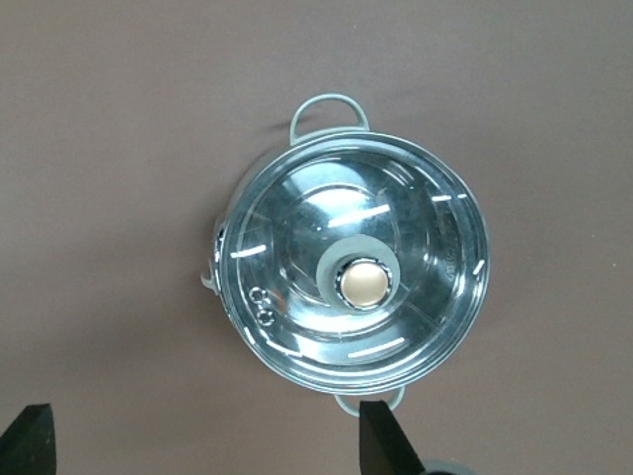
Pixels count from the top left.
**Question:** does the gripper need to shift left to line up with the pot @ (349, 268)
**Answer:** No

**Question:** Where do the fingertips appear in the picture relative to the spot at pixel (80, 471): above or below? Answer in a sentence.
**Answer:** The fingertips appear above the spot at pixel (80, 471) in the picture.

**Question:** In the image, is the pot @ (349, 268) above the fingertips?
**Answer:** Yes.

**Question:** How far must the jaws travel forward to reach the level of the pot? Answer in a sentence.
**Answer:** Ignoring sideways offset, the pot is ahead of the fingertips along the tool axis by 24.8 centimeters.

